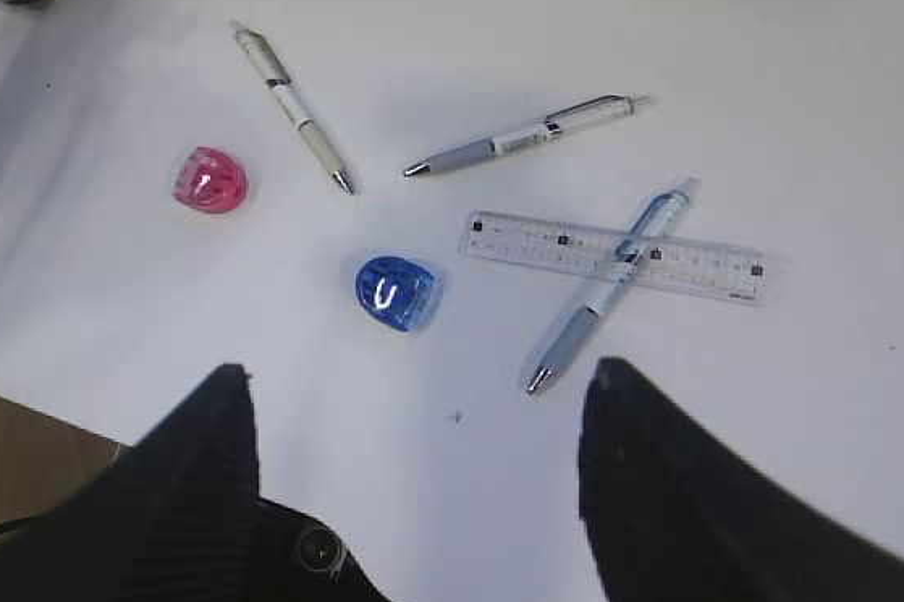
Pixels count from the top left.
The beige pen at (253, 44) right of the gripper? Write 1 for yes and 0 for no.
0
What left-right shift would put the TCP in line with the grey pen at (660, 216)? Give it in centimetres. Roughly is fine.
right 14
How distant is the ruler from the gripper fingertips? Give it in centimetres. Roughly is fine.
34
